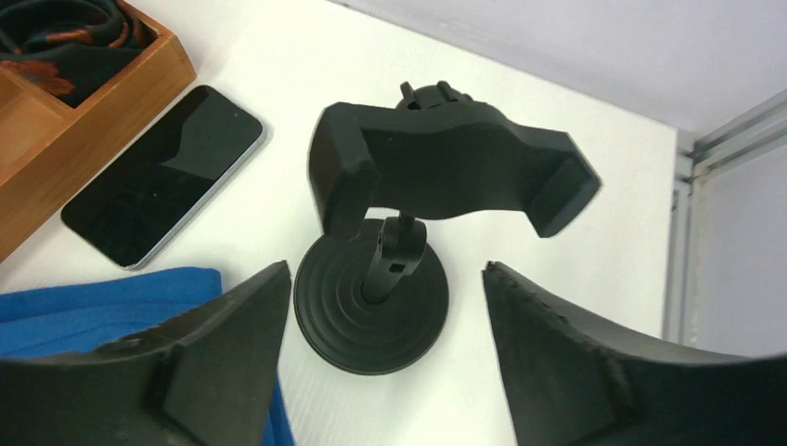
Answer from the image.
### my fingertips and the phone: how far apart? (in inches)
9.0 inches

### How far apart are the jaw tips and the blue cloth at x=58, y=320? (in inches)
8.3 inches

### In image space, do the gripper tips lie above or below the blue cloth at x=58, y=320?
above

